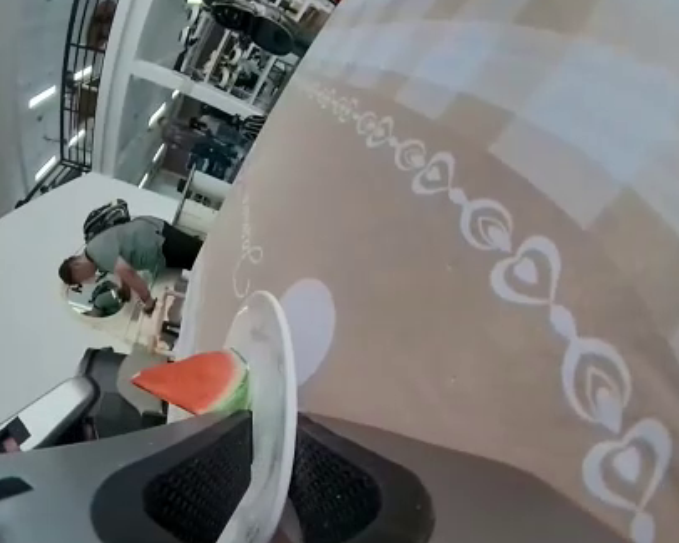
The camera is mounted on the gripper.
How far from the point at (310, 345) is the point at (291, 136)?
[A] 29 cm
[B] 20 cm
[B] 20 cm
Which object, the point at (310, 345) or the point at (291, 136), has more distance to the camera?
[A] the point at (310, 345)
[B] the point at (291, 136)
[B] the point at (291, 136)
how far behind the point at (377, 395), depth-wise, is the point at (97, 248)?
[A] 174 cm
[B] 113 cm
[C] 73 cm
[B] 113 cm
Based on this photo, what's the distance between the point at (377, 395) and the point at (97, 248)?
[A] 359 cm
[B] 200 cm
[B] 200 cm
